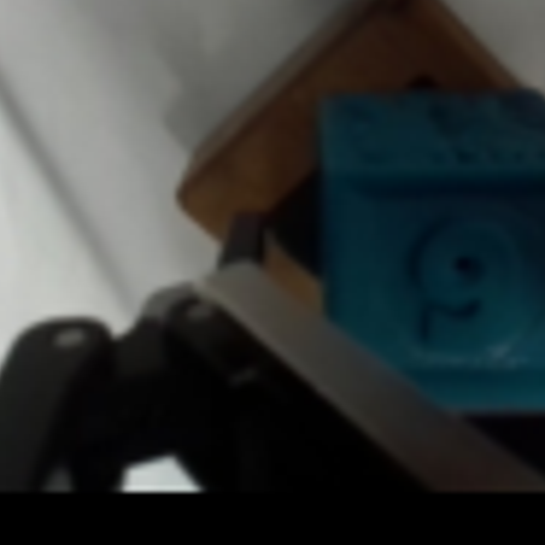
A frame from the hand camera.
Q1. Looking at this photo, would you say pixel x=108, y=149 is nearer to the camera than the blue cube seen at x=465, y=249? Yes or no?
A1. No.

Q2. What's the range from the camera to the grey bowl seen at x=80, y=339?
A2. Not found.

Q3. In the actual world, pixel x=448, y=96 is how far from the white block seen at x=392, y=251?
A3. White block not visible.

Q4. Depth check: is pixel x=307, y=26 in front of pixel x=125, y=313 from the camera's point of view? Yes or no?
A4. Yes.

